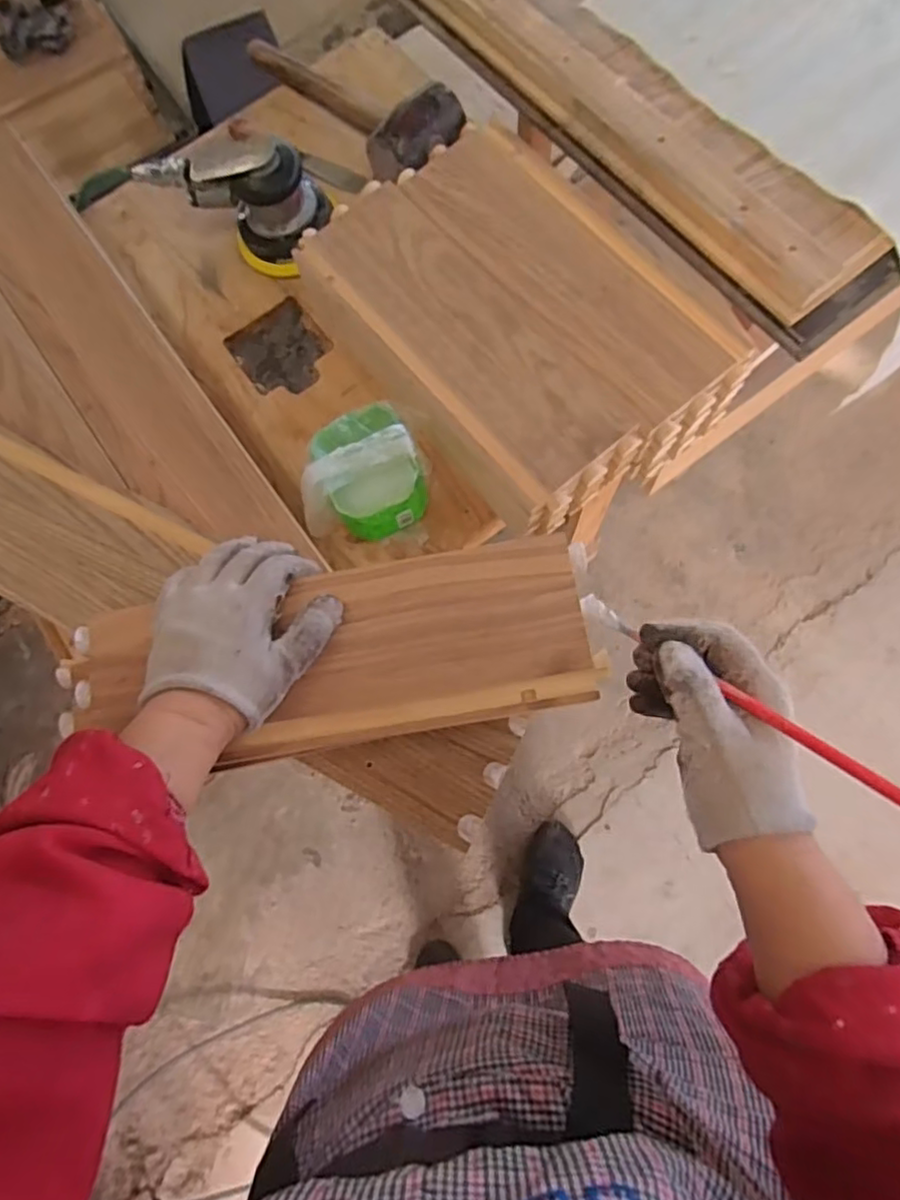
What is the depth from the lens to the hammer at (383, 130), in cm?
72.3
